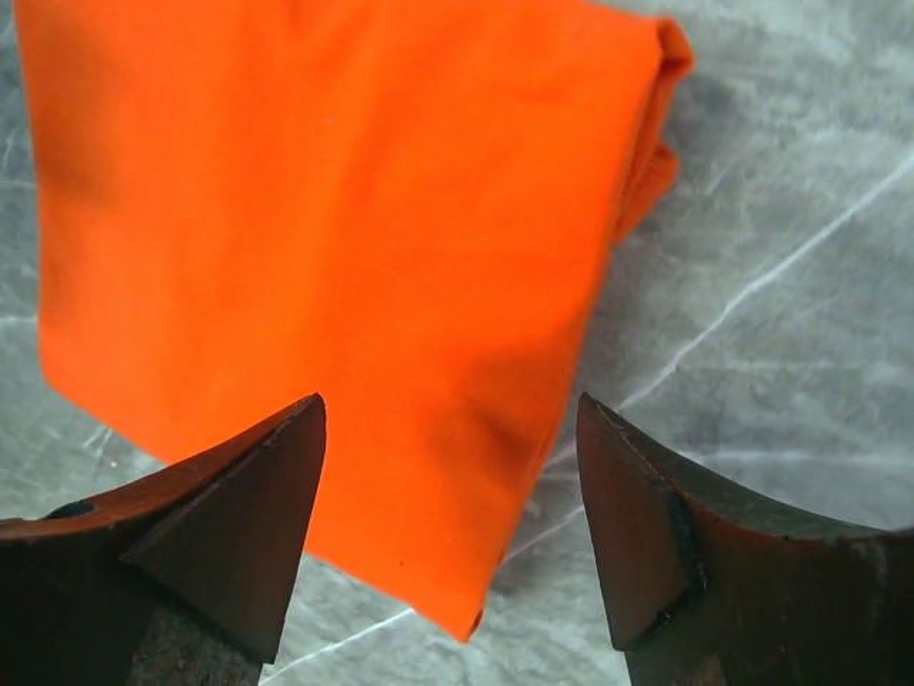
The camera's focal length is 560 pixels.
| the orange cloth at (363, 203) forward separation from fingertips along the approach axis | 2.6 inches |
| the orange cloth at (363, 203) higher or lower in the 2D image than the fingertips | higher |
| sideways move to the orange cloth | left: 1.1 inches |
